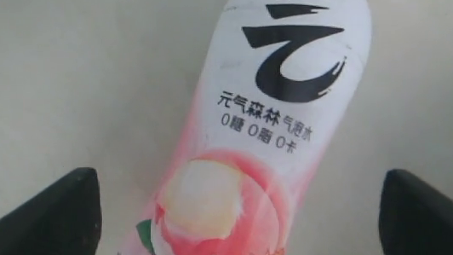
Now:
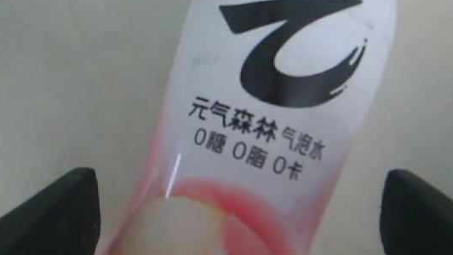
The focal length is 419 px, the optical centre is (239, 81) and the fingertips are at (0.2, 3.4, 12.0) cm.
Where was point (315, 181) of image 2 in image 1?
[305, 155]
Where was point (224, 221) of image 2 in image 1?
[240, 179]
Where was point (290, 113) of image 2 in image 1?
[289, 106]
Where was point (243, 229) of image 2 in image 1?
[253, 185]
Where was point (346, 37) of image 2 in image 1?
[331, 54]
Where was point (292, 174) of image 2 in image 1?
[289, 149]
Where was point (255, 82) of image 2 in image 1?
[265, 83]
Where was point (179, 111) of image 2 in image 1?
[210, 100]
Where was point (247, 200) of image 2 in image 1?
[257, 165]
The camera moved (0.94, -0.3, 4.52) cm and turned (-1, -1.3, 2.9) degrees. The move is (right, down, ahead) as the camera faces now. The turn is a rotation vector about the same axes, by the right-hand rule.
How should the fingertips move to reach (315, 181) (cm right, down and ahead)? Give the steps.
In image 1: (305, 155)
Lens distortion: small
Without the rotation = (305, 155) rotated by (1, 1.3, -2.9) degrees = (318, 144)
Parallax in y = 144 - 181 = -37 px
Pixels from centre = 144 - 81 = 63 px
Depth = (focal length * move down - pixels from centre * move ahead) / parallax = (419 * (-0.3) - 63 * 4.52) / (-37) = (-125.7 - 284.76) / (-37) = -410.46 / (-37) = 11.1 cm
Right of the camera = (x - centre x) * depth / focal length = (315 - 239) * 11.1 / 419 = 2.0 cm
Down from the camera = (y - centre y) * depth / focal length = (181 - 81) * 11.1 / 419 = 2.6 cm
From the fingertips = (right, down, depth) - fingertips = (2.0, 2.6, 11.1) - (0.2, 3.4, 12.0) = (1.8, -0.8, -0.9) cm
Between the fingers? maybe
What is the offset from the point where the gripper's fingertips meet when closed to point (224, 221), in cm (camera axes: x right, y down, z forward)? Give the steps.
In image 1: (240, 179)
Lens distortion: small
Without the rotation = (240, 179) rotated by (1, 1.3, -2.9) degrees = (254, 171)
Parallax in y = 171 - 221 = -50 px
Pixels from centre = 171 - 81 = 90 px
Depth = (focal length * move down - pixels from centre * move ahead) / parallax = (419 * (-0.3) - 90 * 4.52) / (-50) = (-125.7 - 406.8) / (-50) = -532.5 / (-50) = 10.7 cm
Right of the camera = (x - centre x) * depth / focal length = (224 - 239) * 10.7 / 419 = -0.4 cm
Down from the camera = (y - centre y) * depth / focal length = (221 - 81) * 10.7 / 419 = 3.6 cm
From the fingertips = (right, down, depth) - fingertips = (-0.4, 3.6, 10.7) - (0.2, 3.4, 12.0) = (-0.6, 0.2, -1.3) cm
Between the fingers? yes
